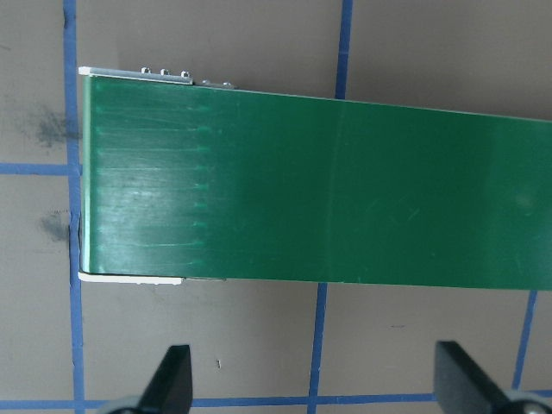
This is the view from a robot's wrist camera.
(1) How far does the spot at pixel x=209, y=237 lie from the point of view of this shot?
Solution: 317 millimeters.
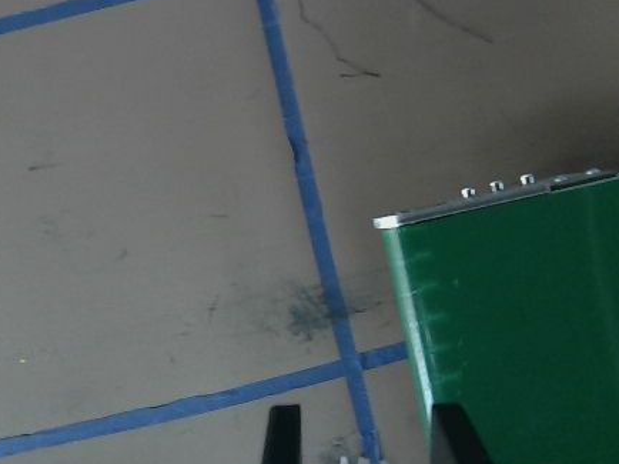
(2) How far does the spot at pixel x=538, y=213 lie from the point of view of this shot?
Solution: 310 millimeters.
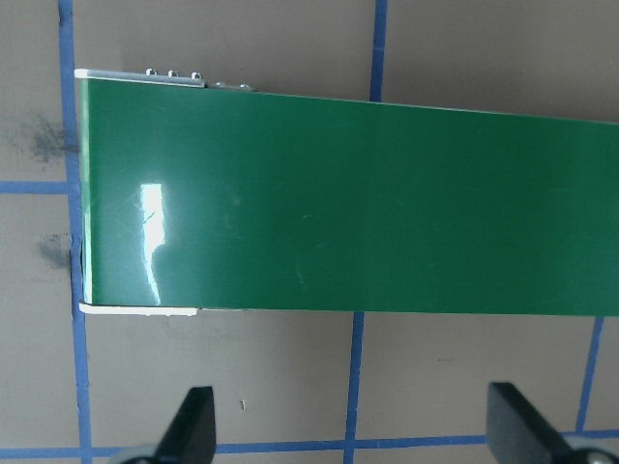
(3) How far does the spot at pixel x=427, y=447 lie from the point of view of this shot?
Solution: 439 millimeters.
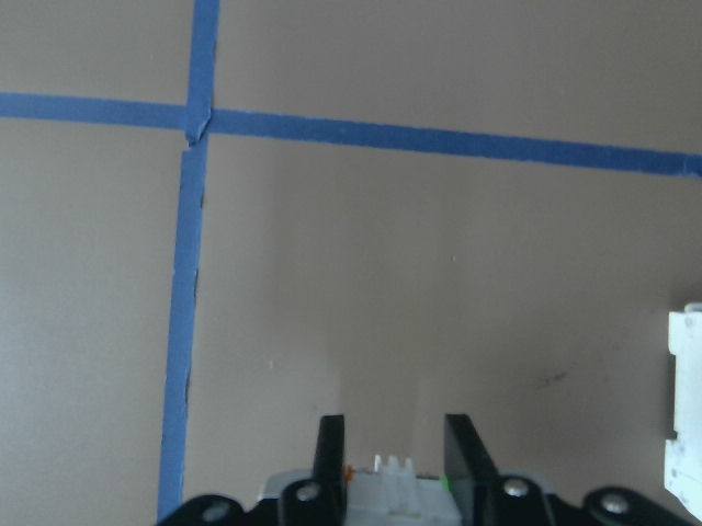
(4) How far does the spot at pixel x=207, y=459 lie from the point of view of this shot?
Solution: 209 millimeters.
